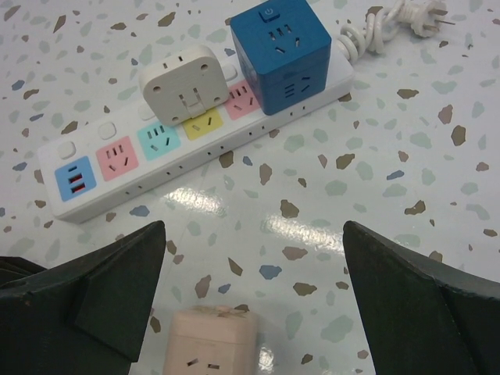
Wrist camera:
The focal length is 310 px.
I need the white power strip at the white adapter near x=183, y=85. Do I move it left or right in the picture? Format: JSON
=> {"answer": "right"}
Taking the blue cube near x=282, y=41 as reference, does the white adapter lie to the right or left of it in the picture? Format: JSON
=> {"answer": "left"}
Down or up: in the picture, where is the white adapter compared with the white power strip? Format: JSON
=> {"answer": "up"}
To place the white power strip at the blue cube near x=282, y=41, would a person move it down or up in the picture? Format: JSON
=> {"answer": "up"}
